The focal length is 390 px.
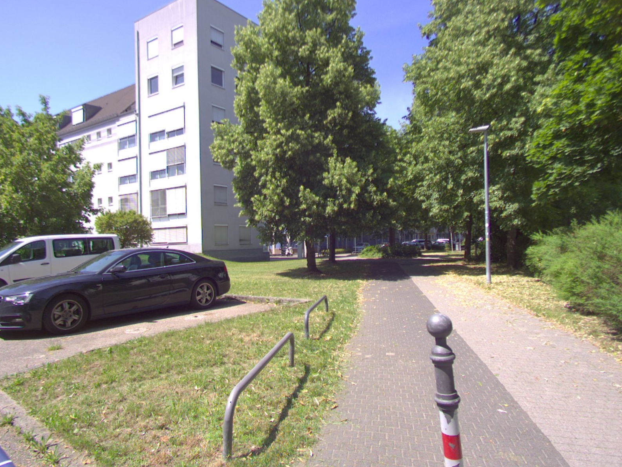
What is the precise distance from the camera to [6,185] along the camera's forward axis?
59.7 ft

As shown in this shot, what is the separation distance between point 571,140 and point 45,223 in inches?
827

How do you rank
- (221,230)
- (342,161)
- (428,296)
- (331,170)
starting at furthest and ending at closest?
(221,230) > (342,161) > (331,170) > (428,296)

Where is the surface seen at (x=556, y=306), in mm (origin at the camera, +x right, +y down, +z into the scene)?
(4776, 1389, 8056)

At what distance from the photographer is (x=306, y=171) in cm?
1486

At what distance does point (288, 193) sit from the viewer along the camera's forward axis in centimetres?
1457

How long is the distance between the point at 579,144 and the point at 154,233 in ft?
96.6

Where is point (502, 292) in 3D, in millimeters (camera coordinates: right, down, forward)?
(4767, 1432, 10177)

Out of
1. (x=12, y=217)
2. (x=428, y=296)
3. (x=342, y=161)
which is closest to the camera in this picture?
(x=428, y=296)

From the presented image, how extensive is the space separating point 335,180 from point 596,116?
7396 millimetres

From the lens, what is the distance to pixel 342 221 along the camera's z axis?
14568 millimetres

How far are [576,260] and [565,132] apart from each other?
10.6 ft

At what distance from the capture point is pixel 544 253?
1128cm

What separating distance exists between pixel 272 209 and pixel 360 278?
13.9 feet

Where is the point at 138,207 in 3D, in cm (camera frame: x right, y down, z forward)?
(-1473, -214, 3267)

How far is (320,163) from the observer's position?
14.8 m

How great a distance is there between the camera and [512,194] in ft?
43.9

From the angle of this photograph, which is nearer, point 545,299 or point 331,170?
point 545,299

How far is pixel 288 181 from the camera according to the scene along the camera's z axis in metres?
14.4

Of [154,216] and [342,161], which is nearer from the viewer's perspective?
[342,161]

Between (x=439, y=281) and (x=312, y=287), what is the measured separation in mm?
4472

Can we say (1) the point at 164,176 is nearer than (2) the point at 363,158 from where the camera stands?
No

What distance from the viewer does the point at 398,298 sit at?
380 inches
